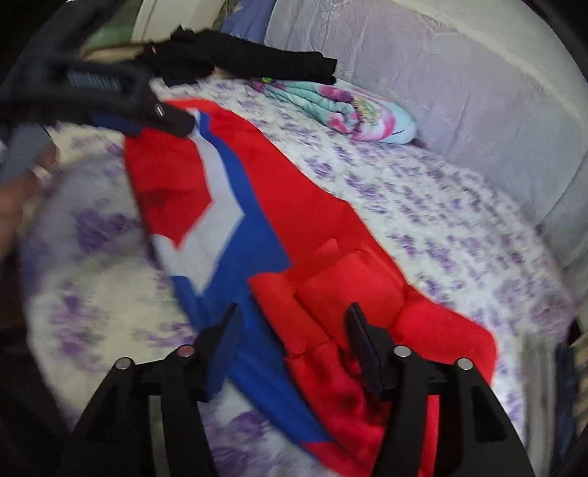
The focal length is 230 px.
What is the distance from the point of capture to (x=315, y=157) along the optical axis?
1.051ft

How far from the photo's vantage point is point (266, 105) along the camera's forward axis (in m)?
0.446

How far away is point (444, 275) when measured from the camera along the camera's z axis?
25.9 cm

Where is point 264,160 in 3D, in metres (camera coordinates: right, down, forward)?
(-0.034, -0.096, 0.227)

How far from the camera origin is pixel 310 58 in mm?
455

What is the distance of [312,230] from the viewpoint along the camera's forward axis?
198 mm

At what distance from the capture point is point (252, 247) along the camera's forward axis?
0.530 feet

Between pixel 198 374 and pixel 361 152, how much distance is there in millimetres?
482

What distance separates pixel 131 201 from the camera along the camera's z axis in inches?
5.43

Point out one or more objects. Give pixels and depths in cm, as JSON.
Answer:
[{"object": "bunched red cuffs", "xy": [353, 286], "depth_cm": 13.7}]

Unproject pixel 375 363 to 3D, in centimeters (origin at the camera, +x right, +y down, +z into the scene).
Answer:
(2.9, 4.1, 7.1)

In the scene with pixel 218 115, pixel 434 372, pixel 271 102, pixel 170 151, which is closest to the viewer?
pixel 434 372

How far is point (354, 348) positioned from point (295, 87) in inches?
24.89

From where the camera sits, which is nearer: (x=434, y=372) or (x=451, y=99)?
(x=434, y=372)

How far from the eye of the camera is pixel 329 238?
0.199 metres

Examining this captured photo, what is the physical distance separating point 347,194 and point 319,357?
0.769 feet

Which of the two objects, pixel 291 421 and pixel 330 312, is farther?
pixel 330 312

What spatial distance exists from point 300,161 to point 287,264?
0.601ft
